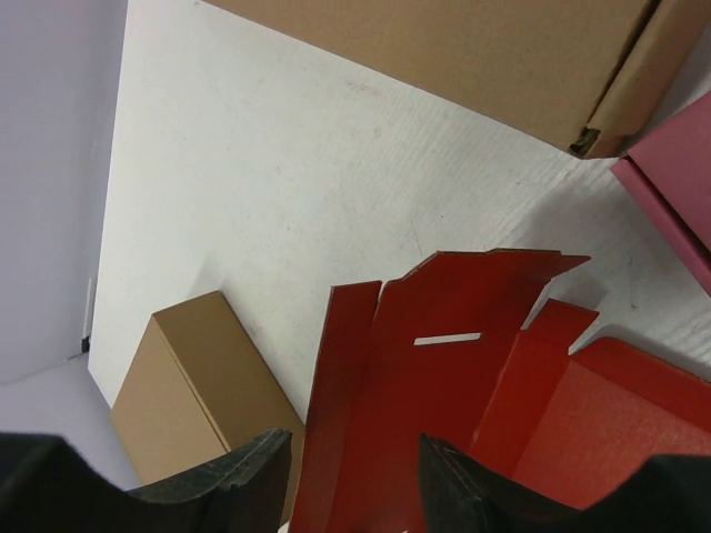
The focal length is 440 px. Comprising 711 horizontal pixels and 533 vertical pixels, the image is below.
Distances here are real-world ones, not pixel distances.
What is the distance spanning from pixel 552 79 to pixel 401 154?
0.12m

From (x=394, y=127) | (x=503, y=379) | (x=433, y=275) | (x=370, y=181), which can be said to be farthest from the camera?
(x=370, y=181)

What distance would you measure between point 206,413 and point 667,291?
0.29 metres

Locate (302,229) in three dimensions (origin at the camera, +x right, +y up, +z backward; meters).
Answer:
(-0.035, 0.025, -0.304)

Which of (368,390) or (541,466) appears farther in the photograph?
(541,466)

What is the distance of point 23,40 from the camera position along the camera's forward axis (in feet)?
1.09

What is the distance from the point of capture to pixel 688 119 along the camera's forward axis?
0.12 metres

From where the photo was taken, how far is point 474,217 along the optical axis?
0.21 metres

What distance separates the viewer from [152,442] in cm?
40.8

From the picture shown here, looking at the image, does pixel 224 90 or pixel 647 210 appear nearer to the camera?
pixel 647 210

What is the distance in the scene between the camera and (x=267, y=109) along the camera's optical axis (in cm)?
28.9

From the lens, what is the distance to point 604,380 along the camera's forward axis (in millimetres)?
177

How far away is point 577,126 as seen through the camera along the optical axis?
110 mm

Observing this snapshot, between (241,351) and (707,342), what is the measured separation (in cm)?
29.4

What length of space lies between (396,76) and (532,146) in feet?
0.24

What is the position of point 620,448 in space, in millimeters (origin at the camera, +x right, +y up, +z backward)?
(112, -77, -181)

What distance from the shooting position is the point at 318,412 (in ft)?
0.47

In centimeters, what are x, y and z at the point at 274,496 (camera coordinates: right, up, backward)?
(-1.9, -5.6, -10.4)

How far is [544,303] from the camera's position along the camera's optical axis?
0.19 metres

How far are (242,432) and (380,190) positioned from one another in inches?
7.86

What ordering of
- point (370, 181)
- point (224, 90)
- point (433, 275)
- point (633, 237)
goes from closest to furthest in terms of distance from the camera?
1. point (433, 275)
2. point (633, 237)
3. point (370, 181)
4. point (224, 90)

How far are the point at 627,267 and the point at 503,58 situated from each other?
101 mm

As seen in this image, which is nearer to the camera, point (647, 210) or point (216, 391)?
point (647, 210)
